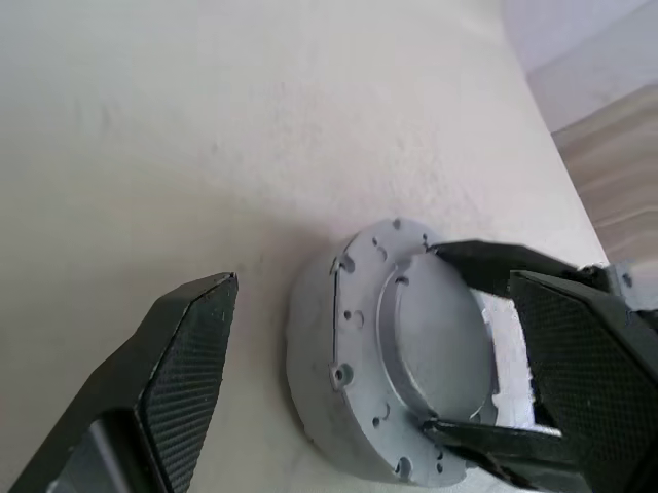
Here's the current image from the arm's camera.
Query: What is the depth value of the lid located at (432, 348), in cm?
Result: 13.5 centimetres
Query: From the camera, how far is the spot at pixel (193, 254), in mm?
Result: 134 millimetres
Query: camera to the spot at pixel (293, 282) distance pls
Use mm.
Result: 159 millimetres
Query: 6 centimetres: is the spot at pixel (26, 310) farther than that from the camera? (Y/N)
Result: Y
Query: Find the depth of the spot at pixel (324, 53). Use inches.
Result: 8.9 inches
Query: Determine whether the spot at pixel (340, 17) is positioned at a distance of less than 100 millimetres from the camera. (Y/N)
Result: N
